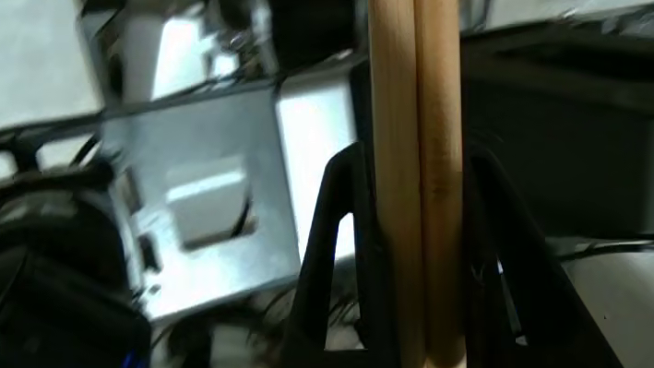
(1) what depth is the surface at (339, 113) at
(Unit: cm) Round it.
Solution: 42cm
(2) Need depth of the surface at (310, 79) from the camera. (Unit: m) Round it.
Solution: 0.41m
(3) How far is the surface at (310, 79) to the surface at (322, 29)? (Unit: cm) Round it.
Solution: 46cm
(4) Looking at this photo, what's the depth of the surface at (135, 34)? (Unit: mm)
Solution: 735mm
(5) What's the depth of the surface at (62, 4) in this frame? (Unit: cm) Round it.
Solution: 94cm
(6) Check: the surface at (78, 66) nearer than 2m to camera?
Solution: Yes
